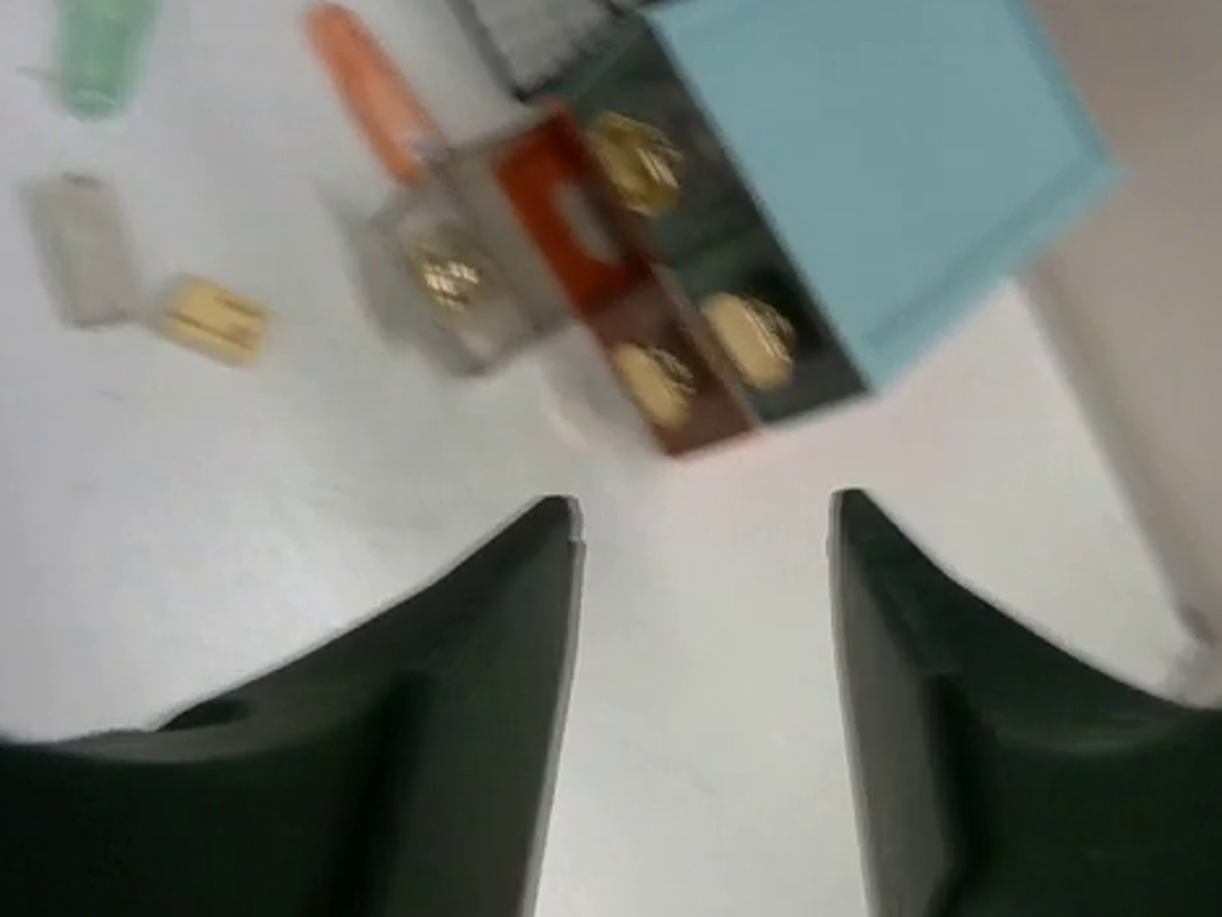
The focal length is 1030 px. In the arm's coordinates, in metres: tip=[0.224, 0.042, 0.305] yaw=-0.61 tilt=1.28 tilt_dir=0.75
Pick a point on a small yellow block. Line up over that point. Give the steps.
Small yellow block: at (204, 319)
Going straight down, the gripper lands at: (267, 660)
Gap right in the picture ≈ -0.042 m
Gap up in the picture ≈ 0.121 m
Picture right, in the arm's axes = (cos(yaw), sin(yaw)) = (cos(-0.61), sin(-0.61)) = (0.820, -0.573)
Picture up, in the arm's axes = (-sin(yaw), cos(yaw)) = (0.573, 0.820)
Move = gap right * picture right + gap up * picture up = -0.042 * (0.820, -0.573) + 0.121 * (0.573, 0.820) = (0.035, 0.123) m
Goal = tip + move = (0.224, 0.042) + (0.035, 0.123) = (0.259, 0.165) m
Length of the move = sqrt(0.035^2 + 0.123^2) = 0.128 m
Lined up to begin with (within 0.02 m)? 0.128 >= 0.02, so no
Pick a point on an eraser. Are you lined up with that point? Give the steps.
Eraser: at (76, 209)
Going straight down, the gripper lands at: (267, 660)
Gap right in the picture ≈ -0.088 m
Gap up in the picture ≈ 0.158 m
Picture right, in the arm's axes = (cos(yaw), sin(yaw)) = (cos(-0.61), sin(-0.61)) = (0.820, -0.573)
Picture up, in the arm's axes = (-sin(yaw), cos(yaw)) = (0.573, 0.820)
Move = gap right * picture right + gap up * picture up = -0.088 * (0.820, -0.573) + 0.158 * (0.573, 0.820) = (0.018, 0.180) m
Goal = tip + move = (0.224, 0.042) + (0.018, 0.180) = (0.242, 0.222) m
Length of the move = sqrt(0.018^2 + 0.180^2) = 0.181 m
Lined up (within 0.02 m)? 0.181 >= 0.02, so no
